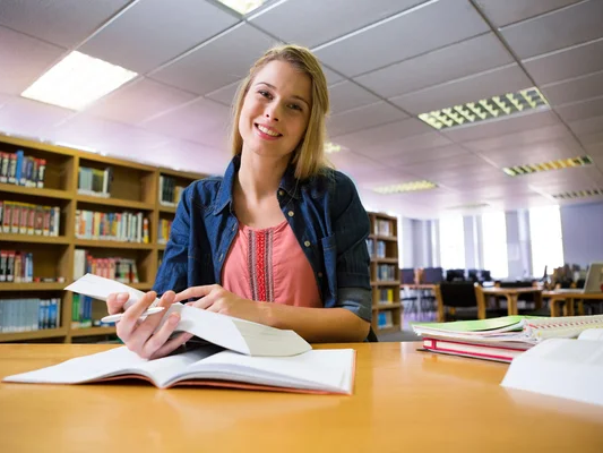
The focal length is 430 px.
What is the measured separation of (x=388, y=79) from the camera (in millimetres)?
3747

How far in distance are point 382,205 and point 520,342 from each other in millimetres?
9691

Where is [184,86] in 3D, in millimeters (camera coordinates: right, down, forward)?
(-1063, -1273, 3880)

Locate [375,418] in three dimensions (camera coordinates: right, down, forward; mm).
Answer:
(62, 163, 365)

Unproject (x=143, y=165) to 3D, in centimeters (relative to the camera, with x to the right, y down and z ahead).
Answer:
(-144, -55, 387)

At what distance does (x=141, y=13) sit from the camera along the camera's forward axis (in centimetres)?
279

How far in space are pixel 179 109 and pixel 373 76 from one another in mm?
2026

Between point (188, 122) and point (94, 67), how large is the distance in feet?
4.24

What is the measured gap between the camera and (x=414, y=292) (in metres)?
11.3

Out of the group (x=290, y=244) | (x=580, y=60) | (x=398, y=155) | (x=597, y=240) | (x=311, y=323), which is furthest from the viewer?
(x=597, y=240)

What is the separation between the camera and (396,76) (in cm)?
368

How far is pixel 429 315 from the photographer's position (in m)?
10.2

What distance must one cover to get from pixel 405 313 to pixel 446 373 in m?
10.5

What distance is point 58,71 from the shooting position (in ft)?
12.0

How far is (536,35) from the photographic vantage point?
3.08 meters

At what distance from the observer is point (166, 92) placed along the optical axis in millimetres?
4000

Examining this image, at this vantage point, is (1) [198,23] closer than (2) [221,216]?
No

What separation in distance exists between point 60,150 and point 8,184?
0.46m

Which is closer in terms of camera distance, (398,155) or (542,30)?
(542,30)

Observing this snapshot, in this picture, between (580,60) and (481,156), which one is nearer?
(580,60)

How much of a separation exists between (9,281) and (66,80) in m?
1.88

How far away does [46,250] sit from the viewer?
11.2ft

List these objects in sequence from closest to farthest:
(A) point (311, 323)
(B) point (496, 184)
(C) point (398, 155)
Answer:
(A) point (311, 323), (C) point (398, 155), (B) point (496, 184)
